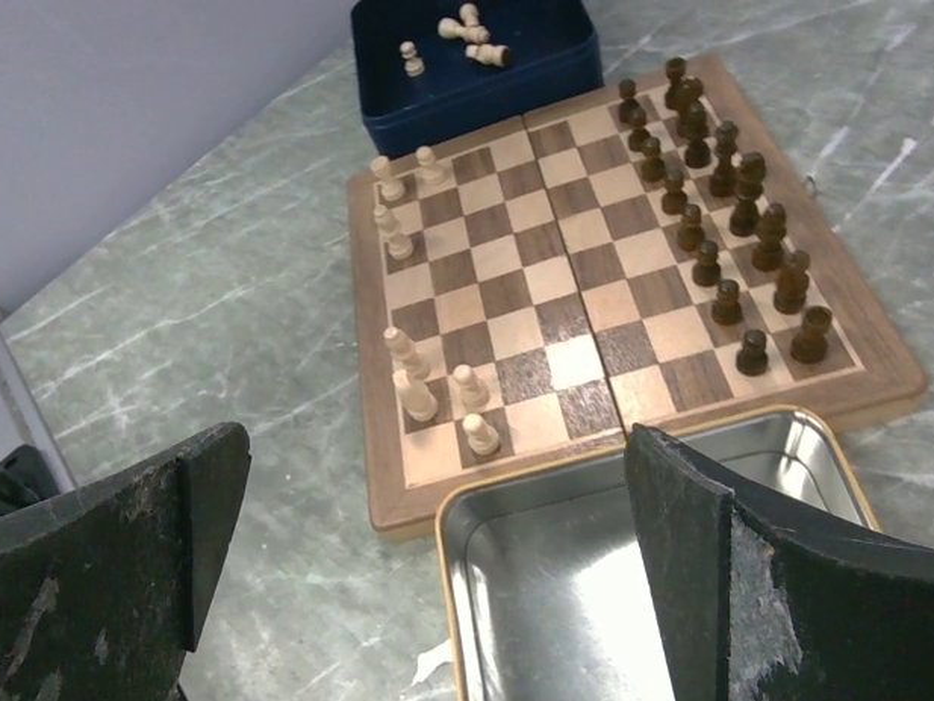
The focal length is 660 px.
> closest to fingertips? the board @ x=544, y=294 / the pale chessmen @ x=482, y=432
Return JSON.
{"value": "pale chessmen"}
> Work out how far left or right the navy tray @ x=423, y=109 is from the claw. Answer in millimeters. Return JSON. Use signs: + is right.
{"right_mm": -23}
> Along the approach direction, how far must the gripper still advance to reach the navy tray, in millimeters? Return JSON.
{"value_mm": 368}
